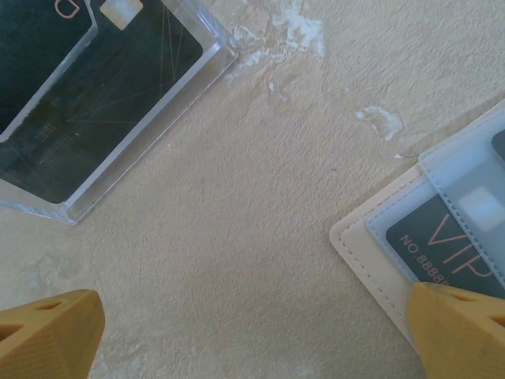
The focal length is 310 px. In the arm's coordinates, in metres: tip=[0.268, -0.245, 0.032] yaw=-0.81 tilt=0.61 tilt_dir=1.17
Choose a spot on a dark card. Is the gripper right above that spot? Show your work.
Dark card: at (95, 95)
Where the gripper would land: (264, 287)
Error right in the image ≈ -0.055 m
Error up in the image ≈ 0.066 m
Image right, in the arm's axes = (cos(yaw), sin(yaw)) = (cos(-0.81), sin(-0.81)) = (0.689, -0.724)
Image up, in the arm's axes = (-sin(yaw), cos(yaw)) = (0.724, 0.689)
Move = error right × image right + error up × image up = -0.055 × (0.689, -0.724) + 0.066 × (0.724, 0.689) = (0.010, 0.085) m
New position = tip + move = (0.268, -0.245) + (0.010, 0.085) = (0.278, -0.160) m
Length of the move = √(0.010² + 0.085²) = 0.086 m
Lined up (within 0.02 m)? 0.086 ≥ 0.02, so no
